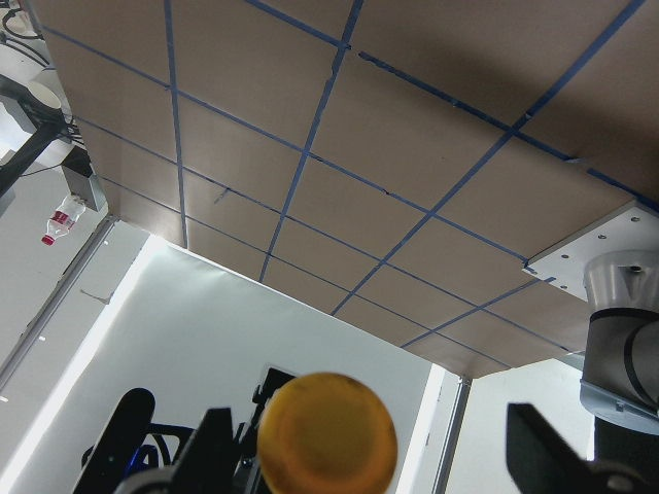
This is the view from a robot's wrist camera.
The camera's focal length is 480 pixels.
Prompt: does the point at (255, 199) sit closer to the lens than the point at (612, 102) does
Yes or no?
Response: no

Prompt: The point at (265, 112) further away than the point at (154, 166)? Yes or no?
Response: no

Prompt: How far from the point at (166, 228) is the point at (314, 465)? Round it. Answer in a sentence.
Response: That's roughly 130 centimetres.

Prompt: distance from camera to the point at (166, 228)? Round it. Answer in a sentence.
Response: It's 135 centimetres away.

